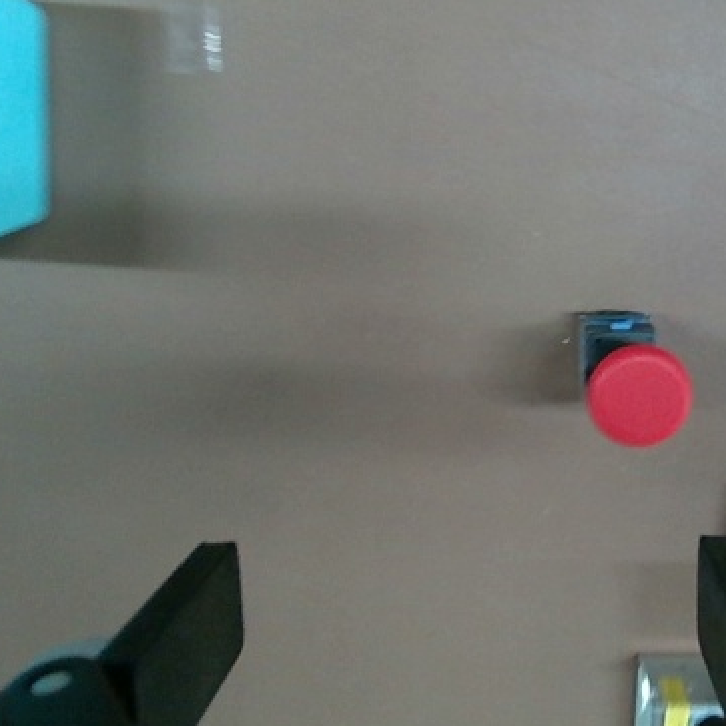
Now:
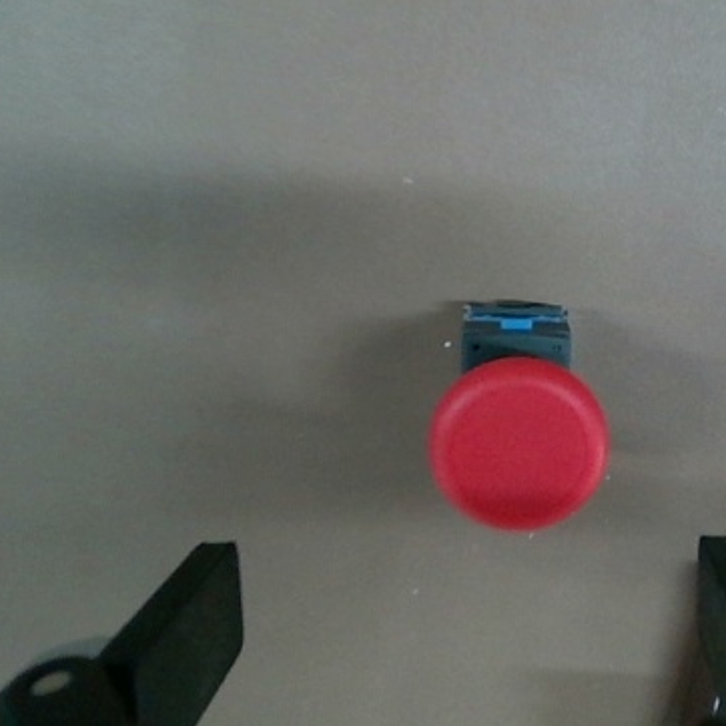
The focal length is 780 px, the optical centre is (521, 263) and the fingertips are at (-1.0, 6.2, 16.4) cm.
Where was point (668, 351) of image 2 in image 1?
[714, 339]
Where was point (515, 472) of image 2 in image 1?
[638, 414]
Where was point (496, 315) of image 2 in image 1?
[604, 320]
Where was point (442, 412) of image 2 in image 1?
[592, 382]
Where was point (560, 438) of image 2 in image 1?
[664, 393]
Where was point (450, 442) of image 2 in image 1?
[600, 401]
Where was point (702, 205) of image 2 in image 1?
out of view
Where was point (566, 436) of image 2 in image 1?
[668, 392]
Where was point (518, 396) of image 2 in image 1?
[638, 369]
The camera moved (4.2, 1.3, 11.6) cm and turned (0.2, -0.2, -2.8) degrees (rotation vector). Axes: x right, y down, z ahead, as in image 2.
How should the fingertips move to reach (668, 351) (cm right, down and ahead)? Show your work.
Match in image 1: (714, 339)
Lens distortion: small
Corrected for the turn = (714, 339) rotated by (-0.2, 0.2, 2.8) degrees = (713, 351)
Disparity in x = 713 − 668 = 45 px
Pixels from centre = 713 − 521 = 192 px
Depth = (focal length × move right − pixels from centre × move ahead) ÷ disparity = (780 × 4.2 − 192 × 11.6) ÷ 45 = (3276 − 2227.2) ÷ 45 = 1048.8 ÷ 45 = 23.3 cm
Right of the camera = (x − centre x) × depth ÷ focal length = (668 − 521) × 23.3 ÷ 780 = 4.4 cm
Down from the camera = (y − centre y) × depth ÷ focal length = (351 − 263) × 23.3 ÷ 780 = 2.6 cm
Offset = (right, down, depth) − fingertips = (4.4, 2.6, 23.3) − (-1.0, 6.2, 16.4) = (5.4, -3.6, 6.9) cm
Between the fingers? no
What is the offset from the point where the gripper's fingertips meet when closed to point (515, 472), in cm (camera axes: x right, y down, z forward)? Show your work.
Match in image 1: (638, 414)
Lens distortion: small
Corrected for the turn = (638, 414) rotated by (-0.2, 0.2, 2.8) degrees = (633, 423)
Disparity in x = 633 − 515 = 118 px
Pixels from centre = 633 − 521 = 112 px
Depth = (focal length × move right − pixels from centre × move ahead) ÷ disparity = (780 × 4.2 − 112 × 11.6) ÷ 118 = (3276 − 1299.2) ÷ 118 = 1976.8 ÷ 118 = 16.8 cm
Right of the camera = (x − centre x) × depth ÷ focal length = (515 − 521) × 16.8 ÷ 780 = -0.1 cm
Down from the camera = (y − centre y) × depth ÷ focal length = (472 − 263) × 16.8 ÷ 780 = 4.5 cm
Offset = (right, down, depth) − fingertips = (-0.1, 4.5, 16.8) − (-1.0, 6.2, 16.4) = (0.9, -1.7, 0.4) cm
Between the fingers? maybe
